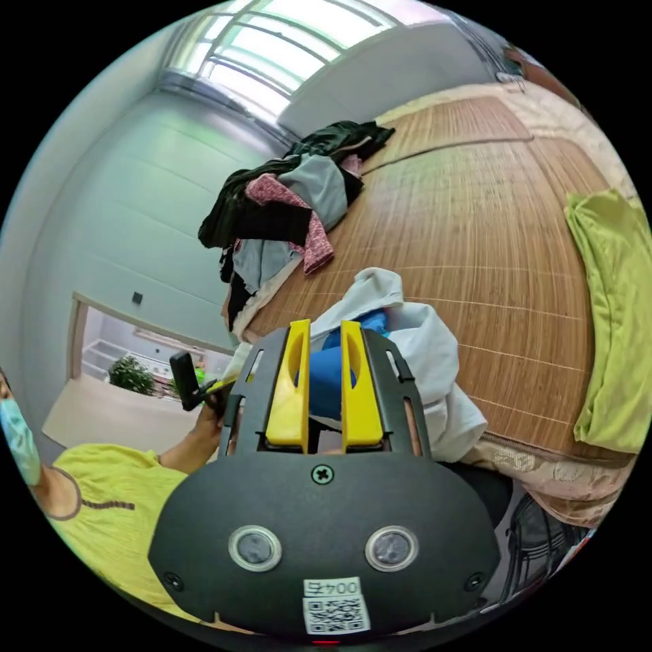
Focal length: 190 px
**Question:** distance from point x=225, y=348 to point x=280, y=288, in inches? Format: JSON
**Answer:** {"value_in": 71.6}

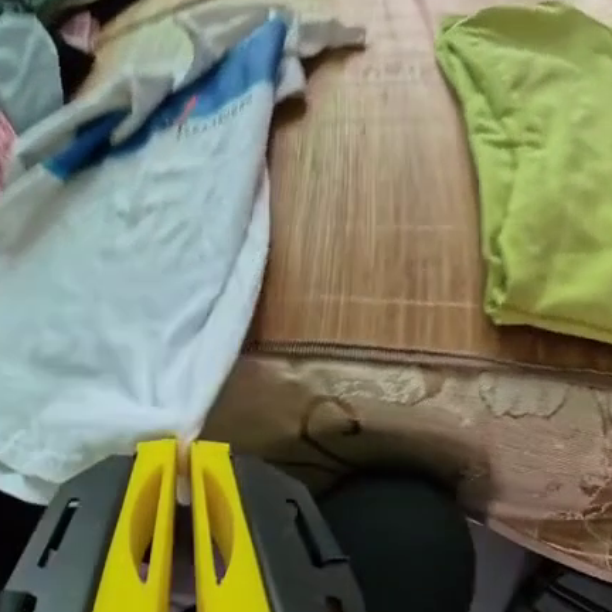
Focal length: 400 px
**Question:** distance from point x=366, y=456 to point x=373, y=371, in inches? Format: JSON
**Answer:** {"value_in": 2.8}

